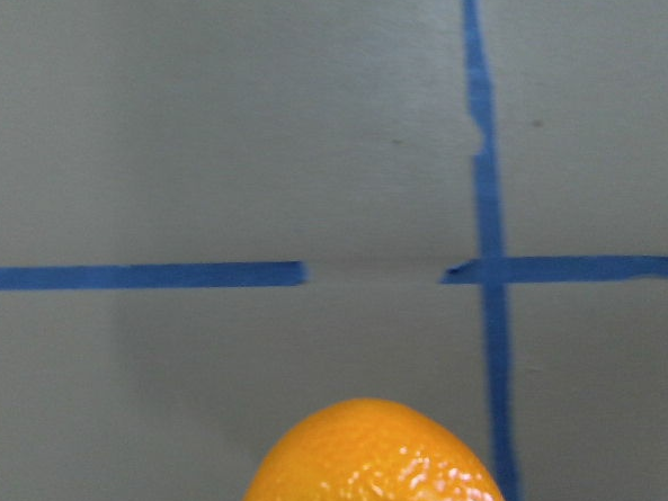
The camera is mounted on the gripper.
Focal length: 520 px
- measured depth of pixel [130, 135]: 0.222m.
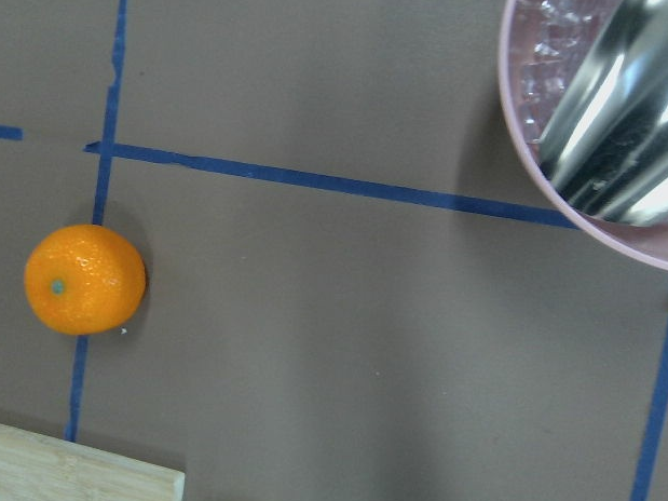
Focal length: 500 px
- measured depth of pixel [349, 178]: 0.342m.
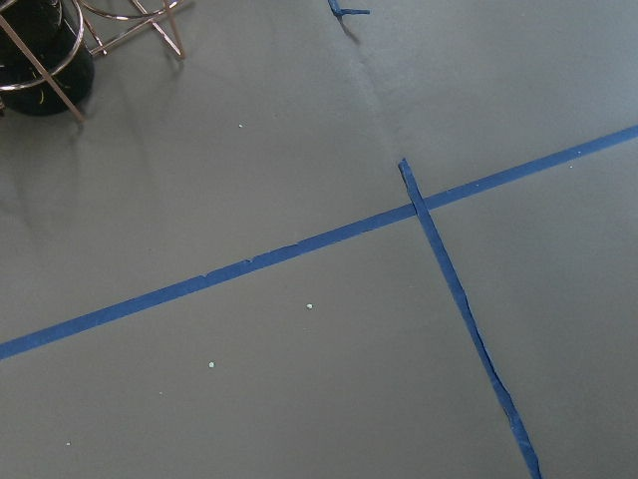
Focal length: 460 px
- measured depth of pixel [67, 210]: 0.321m.
